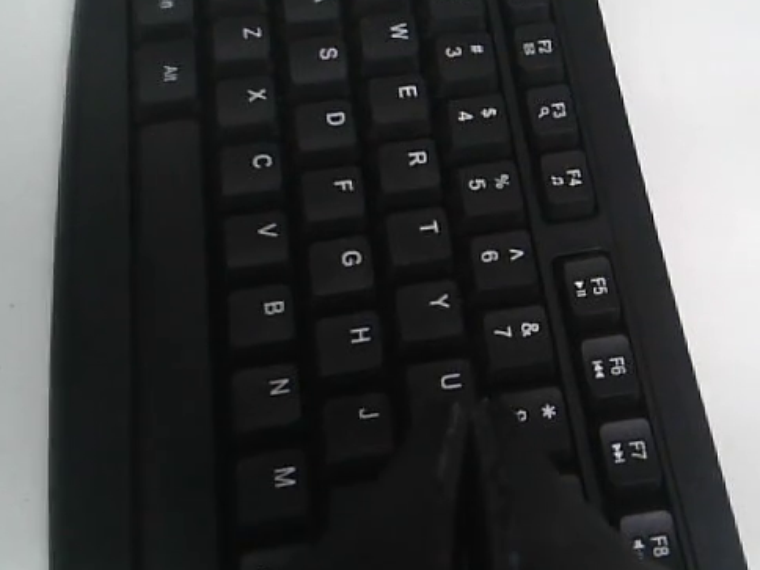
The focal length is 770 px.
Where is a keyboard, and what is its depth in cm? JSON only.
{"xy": [355, 206], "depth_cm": 18.6}
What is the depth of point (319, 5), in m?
0.205
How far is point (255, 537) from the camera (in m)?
0.160
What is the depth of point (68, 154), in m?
0.197
